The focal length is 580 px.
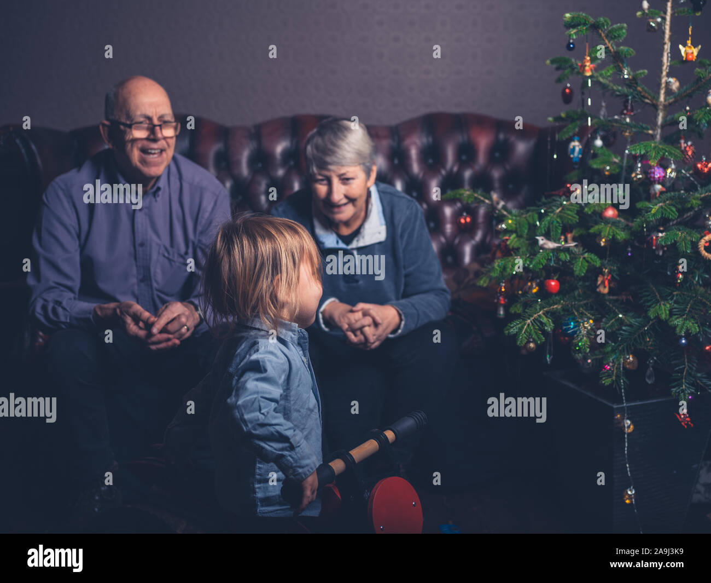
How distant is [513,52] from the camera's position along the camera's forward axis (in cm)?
300

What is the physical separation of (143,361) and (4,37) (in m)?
1.76

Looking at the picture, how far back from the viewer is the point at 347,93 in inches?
116

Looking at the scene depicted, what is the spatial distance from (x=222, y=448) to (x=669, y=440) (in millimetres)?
1356

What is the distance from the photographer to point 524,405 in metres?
2.15

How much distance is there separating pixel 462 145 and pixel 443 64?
25.2 inches

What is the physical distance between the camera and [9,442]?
1.82m

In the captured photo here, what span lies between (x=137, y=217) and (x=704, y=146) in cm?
267

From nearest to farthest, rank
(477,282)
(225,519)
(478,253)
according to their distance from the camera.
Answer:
1. (225,519)
2. (477,282)
3. (478,253)

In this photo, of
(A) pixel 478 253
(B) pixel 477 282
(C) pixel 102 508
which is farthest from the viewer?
(A) pixel 478 253

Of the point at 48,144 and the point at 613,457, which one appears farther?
the point at 48,144

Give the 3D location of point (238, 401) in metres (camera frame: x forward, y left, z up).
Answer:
(1.21, 0.24, -0.23)

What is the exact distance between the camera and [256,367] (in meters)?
1.23

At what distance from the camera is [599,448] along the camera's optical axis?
1.78 metres

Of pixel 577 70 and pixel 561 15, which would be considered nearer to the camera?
pixel 577 70

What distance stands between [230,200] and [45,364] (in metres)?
0.94

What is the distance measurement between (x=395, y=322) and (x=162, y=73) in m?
1.80

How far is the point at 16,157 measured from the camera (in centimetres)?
210

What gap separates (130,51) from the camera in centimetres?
271

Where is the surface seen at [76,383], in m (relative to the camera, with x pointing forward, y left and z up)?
(1.71, 0.82, -0.27)

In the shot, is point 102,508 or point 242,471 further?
point 102,508

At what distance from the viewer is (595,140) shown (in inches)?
78.7

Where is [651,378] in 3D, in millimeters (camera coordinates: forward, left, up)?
(1775, -902, -265)
